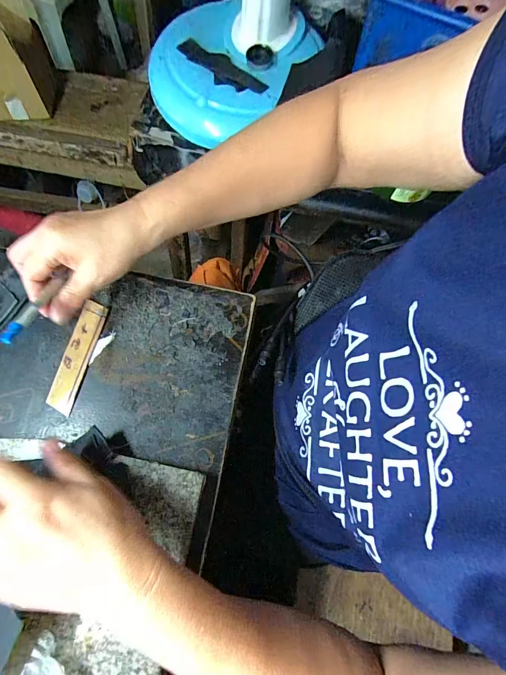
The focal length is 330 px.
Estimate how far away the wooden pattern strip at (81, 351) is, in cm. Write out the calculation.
Edge pixels: (98, 303), (56, 411)
Actual size ≈ 11.6 cm
Size in the image = √((98 − 56)² + (411 − 303)²) = 116 px
Depth = focal length × actual size / size in the image = 330 × 11.6 / 116 = 33.0 cm
